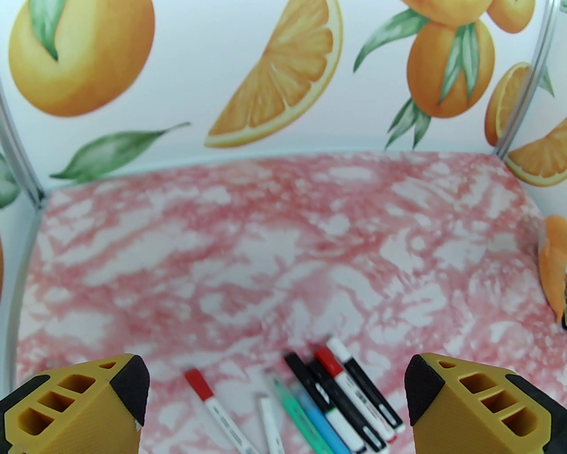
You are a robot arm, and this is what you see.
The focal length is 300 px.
Determine the displacement, expressed in the gripper frame, that brings the fingertips to the black cap at (297, 368). Round it. Write numbers in words. three centimetres right, eighteen centimetres down and thirteen centimetres forward
Estimate the camera's range to the red cap at (198, 384). Round it. Write numbers in words. twenty-seven centimetres
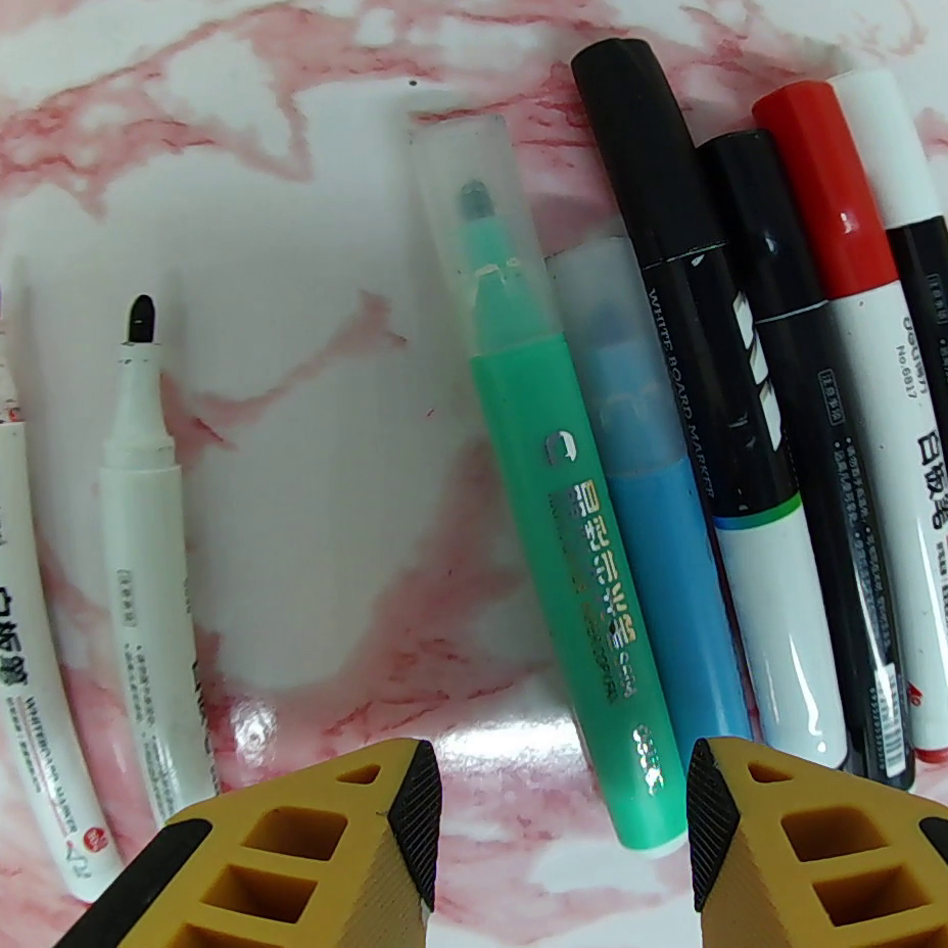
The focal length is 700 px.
Estimate the camera's range to the green marker at (581, 515). Round it. Write numbers in words. ten centimetres
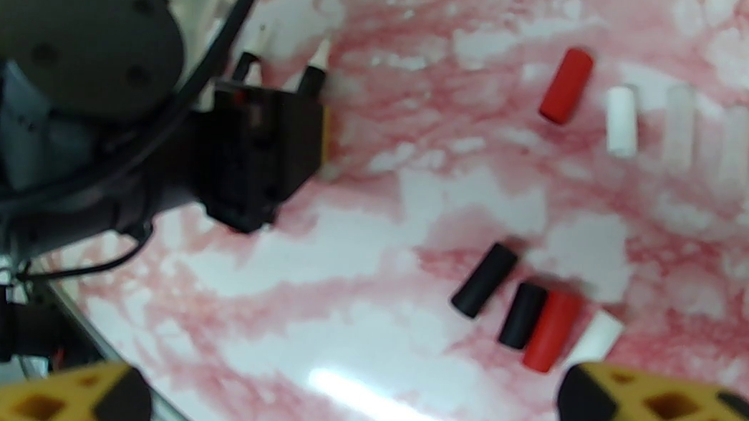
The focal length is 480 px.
Estimate the camera's range to the black cap at (484, 280). Round it. Write numbers in words. twenty-one centimetres
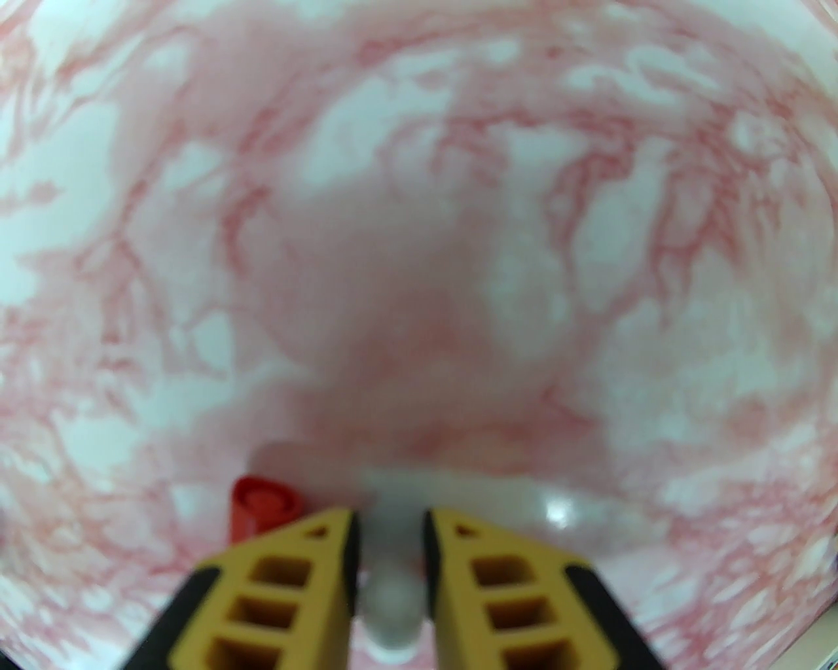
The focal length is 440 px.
Estimate the camera's range to the small pale cylindrical pen cap at (392, 593). Round it. Write numbers in words. ten centimetres
